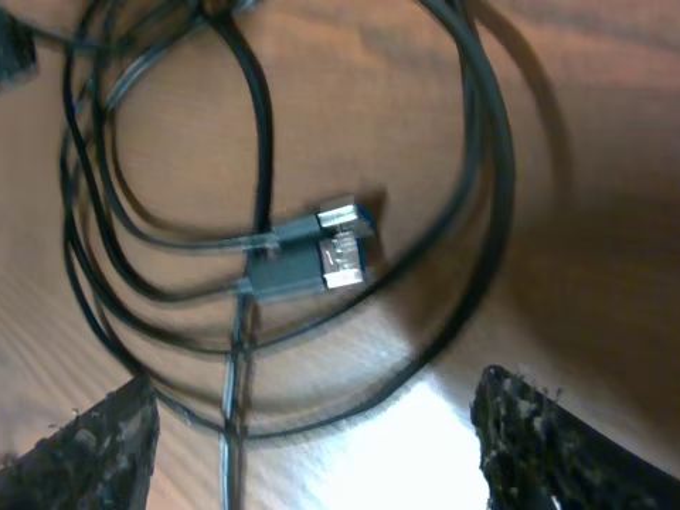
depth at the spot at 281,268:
0.15 m
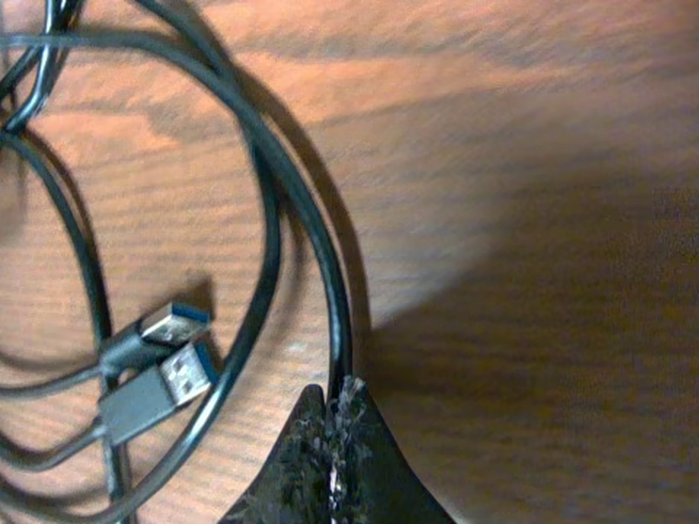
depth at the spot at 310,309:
0.11 m
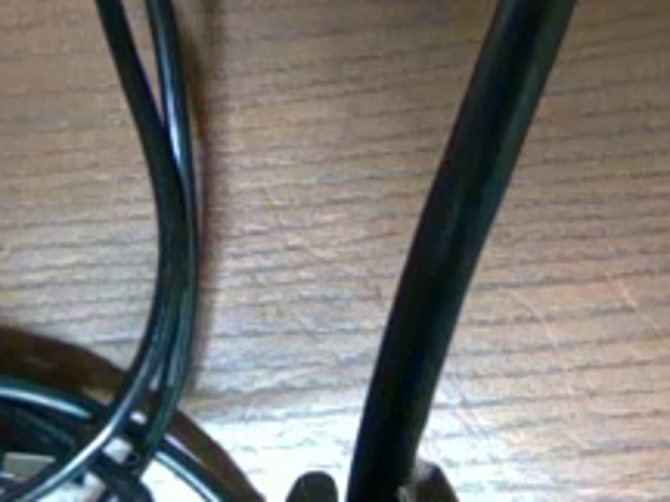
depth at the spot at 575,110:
0.19 m
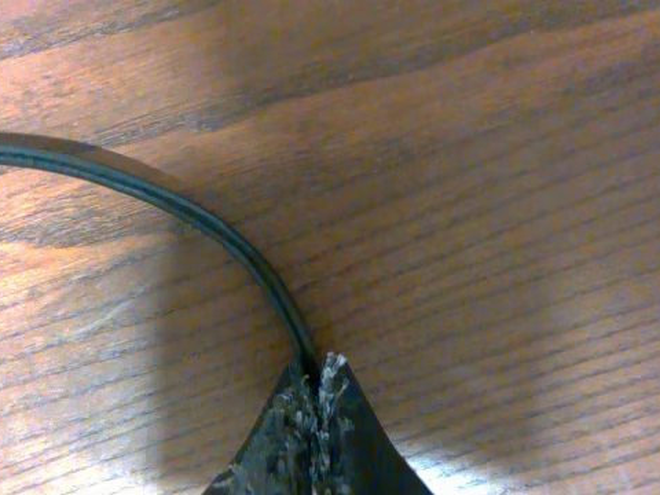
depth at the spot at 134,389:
0.10 m
